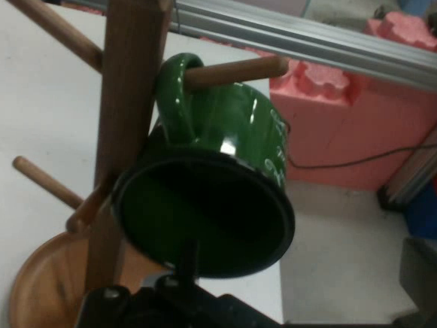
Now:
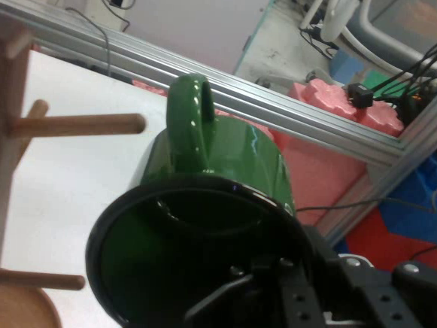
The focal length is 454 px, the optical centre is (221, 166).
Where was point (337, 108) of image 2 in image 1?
[418, 41]
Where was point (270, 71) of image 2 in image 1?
[334, 12]
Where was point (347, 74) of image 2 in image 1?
[421, 4]
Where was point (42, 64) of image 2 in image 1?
hidden
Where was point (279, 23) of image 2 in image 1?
out of view
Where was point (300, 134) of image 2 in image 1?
[379, 73]
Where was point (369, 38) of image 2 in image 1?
out of view
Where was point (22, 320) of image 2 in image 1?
[141, 271]
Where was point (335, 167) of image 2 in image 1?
[418, 105]
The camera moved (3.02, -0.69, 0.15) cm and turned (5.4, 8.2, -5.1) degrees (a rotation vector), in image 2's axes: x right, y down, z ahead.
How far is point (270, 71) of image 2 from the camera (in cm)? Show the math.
In image 1: (334, 12)
Lens distortion: small
Corrected for the turn = (334, 12) rotated by (-5.4, -8.2, 5.1) degrees = (276, 69)
Disparity in x = 276 - 270 = 6 px, too small to triangulate
Estimated depth ≈ 272.1 cm
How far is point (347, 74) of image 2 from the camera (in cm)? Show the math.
In image 1: (421, 4)
Lens distortion: small
Corrected for the turn = (421, 4) rotated by (-5.4, -8.2, 5.1) degrees = (354, 72)
Disparity in x = 354 - 347 = 7 px, too small to triangulate
Estimated depth ≈ 291.7 cm
